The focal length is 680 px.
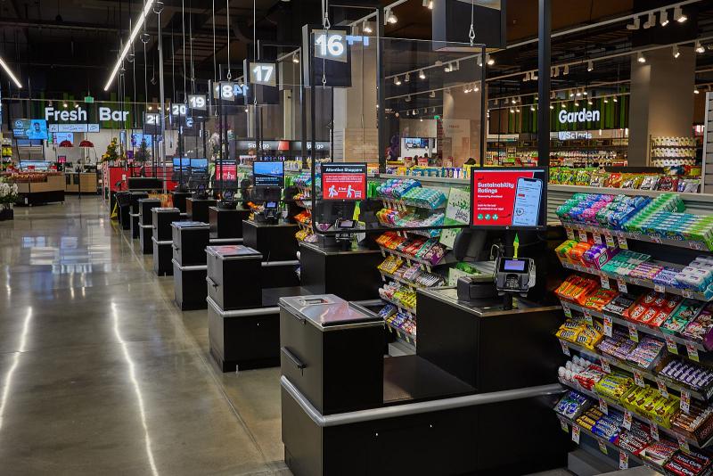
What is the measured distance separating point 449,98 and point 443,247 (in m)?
4.84

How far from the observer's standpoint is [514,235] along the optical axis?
402 centimetres

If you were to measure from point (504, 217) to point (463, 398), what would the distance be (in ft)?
3.29

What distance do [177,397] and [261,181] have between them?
3650mm

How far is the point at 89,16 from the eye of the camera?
2214cm

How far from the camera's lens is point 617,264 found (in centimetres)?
339

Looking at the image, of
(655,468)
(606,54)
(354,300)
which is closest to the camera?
(655,468)

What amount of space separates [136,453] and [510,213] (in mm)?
2681

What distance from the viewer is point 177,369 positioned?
5891 mm

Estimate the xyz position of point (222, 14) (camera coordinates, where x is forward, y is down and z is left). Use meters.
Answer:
(18.80, -6.20, 3.72)

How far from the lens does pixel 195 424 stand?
463 cm

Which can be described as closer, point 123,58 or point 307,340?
point 307,340

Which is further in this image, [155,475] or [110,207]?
[110,207]

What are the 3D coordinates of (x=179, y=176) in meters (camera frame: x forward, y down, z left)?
(13.04, -1.18, 3.41)

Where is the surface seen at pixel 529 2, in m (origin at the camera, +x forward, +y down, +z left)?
(13.33, -4.64, -3.41)

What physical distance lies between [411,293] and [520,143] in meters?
24.6

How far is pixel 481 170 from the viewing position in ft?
12.3

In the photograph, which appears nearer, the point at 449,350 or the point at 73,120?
the point at 449,350

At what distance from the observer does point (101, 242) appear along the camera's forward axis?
46.7ft

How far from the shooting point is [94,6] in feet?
62.6

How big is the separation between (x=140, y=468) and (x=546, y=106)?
3.22 m

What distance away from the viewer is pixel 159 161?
1773cm

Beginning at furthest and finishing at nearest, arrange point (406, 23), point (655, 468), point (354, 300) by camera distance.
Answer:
1. point (406, 23)
2. point (354, 300)
3. point (655, 468)
